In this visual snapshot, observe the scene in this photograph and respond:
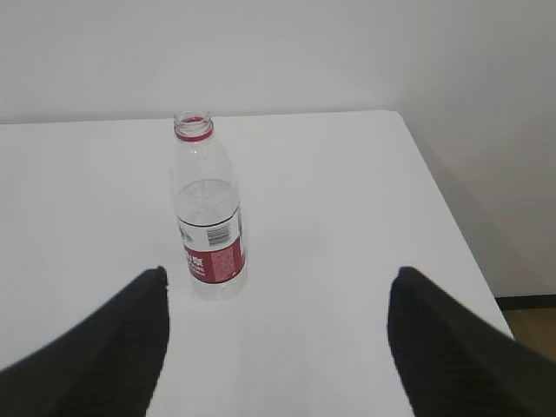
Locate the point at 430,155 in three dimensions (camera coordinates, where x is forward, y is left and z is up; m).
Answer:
(0.845, -0.297, 0.072)

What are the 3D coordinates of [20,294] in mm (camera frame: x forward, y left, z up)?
(461, 278, -109)

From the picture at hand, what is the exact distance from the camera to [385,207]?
568 mm

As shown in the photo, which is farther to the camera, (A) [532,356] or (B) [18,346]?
(B) [18,346]

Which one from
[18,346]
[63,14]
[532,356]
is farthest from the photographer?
[63,14]

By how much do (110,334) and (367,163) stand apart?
22.71 inches

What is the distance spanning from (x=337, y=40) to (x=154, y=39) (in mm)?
277

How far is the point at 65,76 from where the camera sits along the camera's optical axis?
0.671 m

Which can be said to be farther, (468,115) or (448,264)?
(468,115)

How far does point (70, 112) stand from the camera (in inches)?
28.37

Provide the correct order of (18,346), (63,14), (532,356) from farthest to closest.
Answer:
(63,14) > (18,346) > (532,356)

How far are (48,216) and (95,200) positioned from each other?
0.058m

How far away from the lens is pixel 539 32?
66.6 cm

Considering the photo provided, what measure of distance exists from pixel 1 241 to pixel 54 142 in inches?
7.63

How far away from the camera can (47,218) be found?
54.3 cm

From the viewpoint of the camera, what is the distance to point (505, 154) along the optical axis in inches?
33.14

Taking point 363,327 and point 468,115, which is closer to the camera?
point 363,327

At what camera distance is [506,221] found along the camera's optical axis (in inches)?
38.99

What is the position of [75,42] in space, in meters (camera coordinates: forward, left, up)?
(0.631, 0.301, 0.221)

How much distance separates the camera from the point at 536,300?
1.284m

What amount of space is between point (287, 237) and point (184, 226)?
0.572 feet

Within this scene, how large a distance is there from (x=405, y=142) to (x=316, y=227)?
23.6 cm

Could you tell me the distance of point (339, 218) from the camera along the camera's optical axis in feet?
1.809
